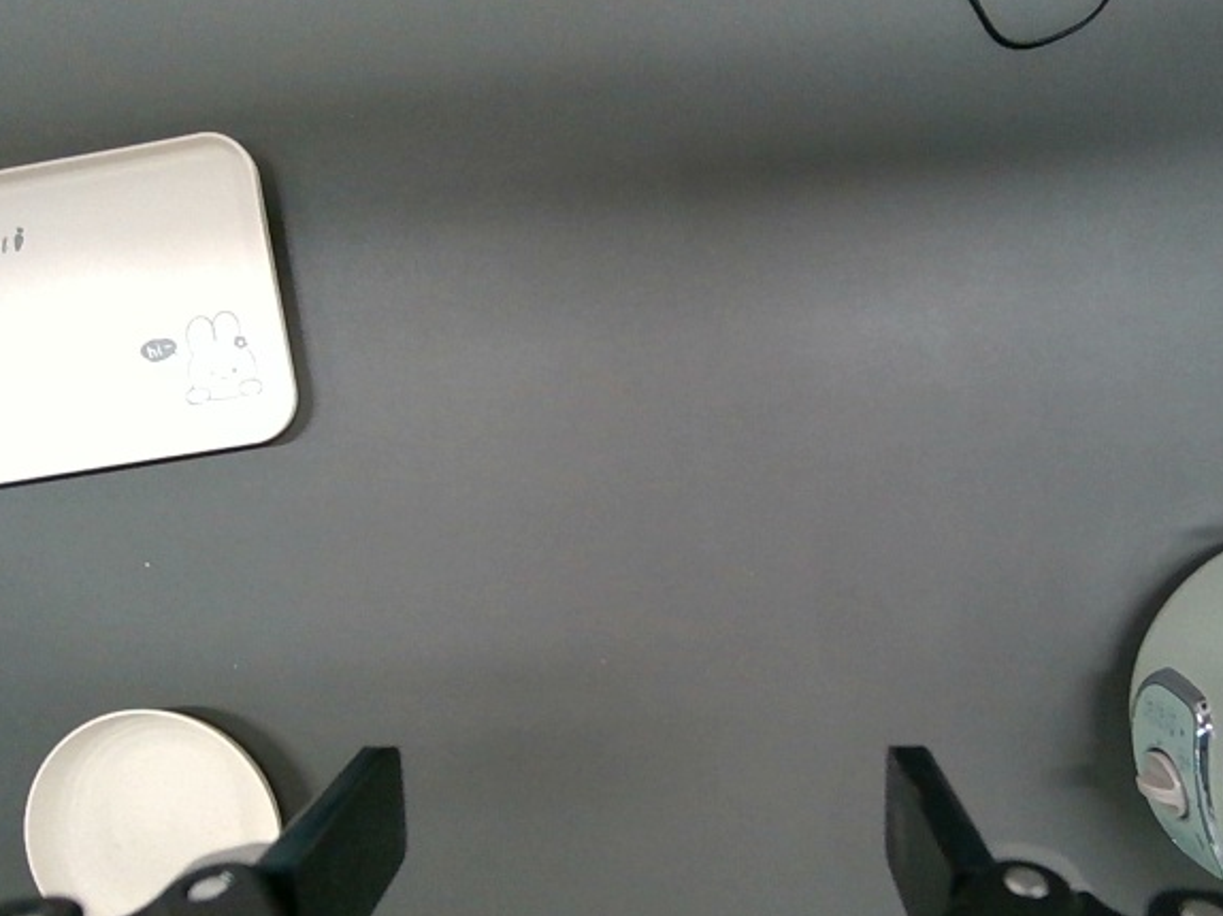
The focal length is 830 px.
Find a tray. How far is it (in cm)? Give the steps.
Position in the image: (122, 309)
Opposite edges: (103, 152), (152, 464)
Size in pixels = sqrt((152 - 103)**2 + (464 - 152)**2) = 316 px
True size ~ 22.7 cm
Distance = focal length * true size / size in pixels = 830 * 22.7 / 316 = 59.6 cm
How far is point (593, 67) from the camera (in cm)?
56.5
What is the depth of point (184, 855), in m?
0.627
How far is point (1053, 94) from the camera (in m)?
0.544
